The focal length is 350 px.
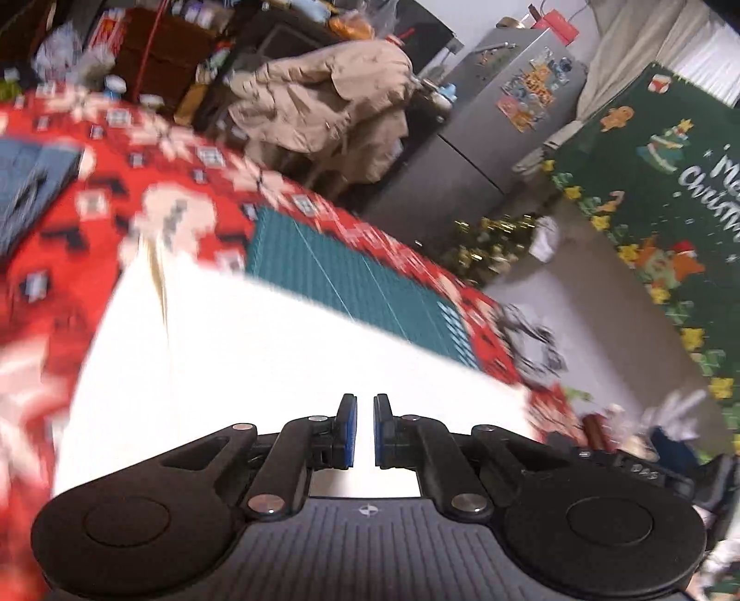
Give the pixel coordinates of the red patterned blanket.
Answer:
(70,259)

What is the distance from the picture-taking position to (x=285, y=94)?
80.8 centimetres

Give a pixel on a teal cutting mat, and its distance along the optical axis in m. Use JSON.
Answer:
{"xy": [352, 286], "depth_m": 0.343}

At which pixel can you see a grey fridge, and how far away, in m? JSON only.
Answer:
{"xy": [486, 138], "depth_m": 1.379}

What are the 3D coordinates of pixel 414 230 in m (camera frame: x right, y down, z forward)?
(0.236, -0.482, 1.734)

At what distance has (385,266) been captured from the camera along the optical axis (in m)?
0.425

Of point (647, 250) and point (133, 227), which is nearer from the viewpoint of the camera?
point (133, 227)

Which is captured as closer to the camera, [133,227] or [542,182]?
[133,227]

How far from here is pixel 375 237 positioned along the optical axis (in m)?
0.467

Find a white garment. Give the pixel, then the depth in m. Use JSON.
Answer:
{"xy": [278, 351], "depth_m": 0.208}

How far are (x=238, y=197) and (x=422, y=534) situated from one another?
13.31 inches

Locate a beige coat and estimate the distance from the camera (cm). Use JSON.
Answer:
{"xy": [333, 106], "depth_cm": 83.0}

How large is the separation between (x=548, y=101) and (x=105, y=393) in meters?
1.819

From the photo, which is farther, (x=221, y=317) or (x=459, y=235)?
(x=459, y=235)

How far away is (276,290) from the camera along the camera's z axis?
0.870 feet

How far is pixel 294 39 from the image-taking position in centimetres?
122.3

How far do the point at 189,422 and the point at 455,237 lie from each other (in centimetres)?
161.8

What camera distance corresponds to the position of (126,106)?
0.275 metres

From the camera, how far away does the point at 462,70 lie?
56.94 inches

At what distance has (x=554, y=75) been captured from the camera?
1115mm

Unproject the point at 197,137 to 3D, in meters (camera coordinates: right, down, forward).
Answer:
(-0.206, -0.224, 0.333)

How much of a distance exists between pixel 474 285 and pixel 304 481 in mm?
1642
